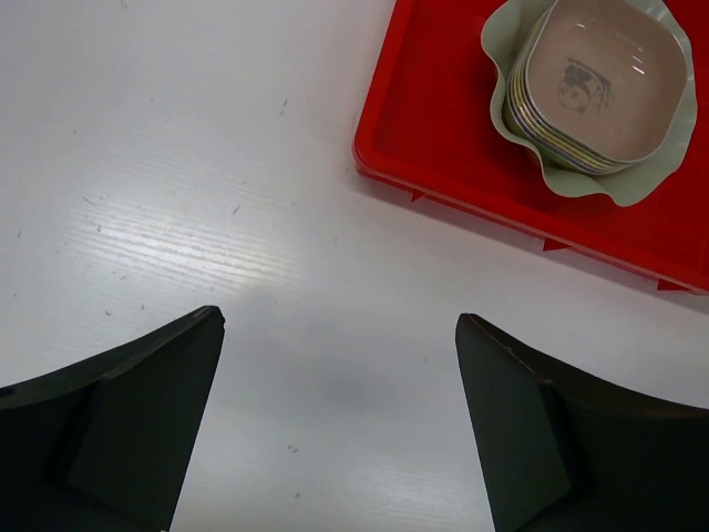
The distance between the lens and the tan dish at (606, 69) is 0.420 metres.
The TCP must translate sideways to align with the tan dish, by 0.249 metres right.
